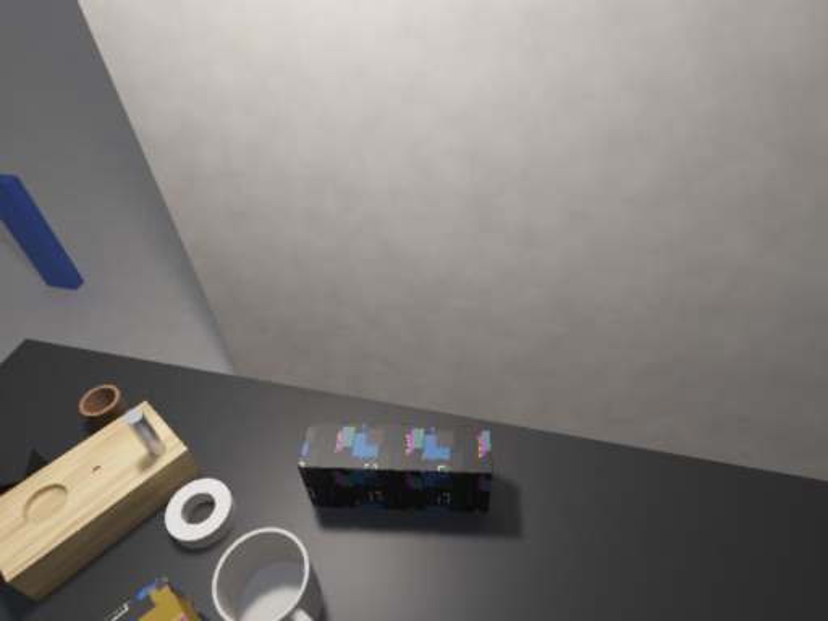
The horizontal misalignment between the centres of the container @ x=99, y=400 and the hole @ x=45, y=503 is 12.4 cm.
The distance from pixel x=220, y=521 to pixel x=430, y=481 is 19.8 cm.
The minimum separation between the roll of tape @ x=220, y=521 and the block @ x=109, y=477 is 1.3 cm.
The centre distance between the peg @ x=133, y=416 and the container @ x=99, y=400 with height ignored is 12.0 cm.
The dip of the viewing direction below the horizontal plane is 45 deg.
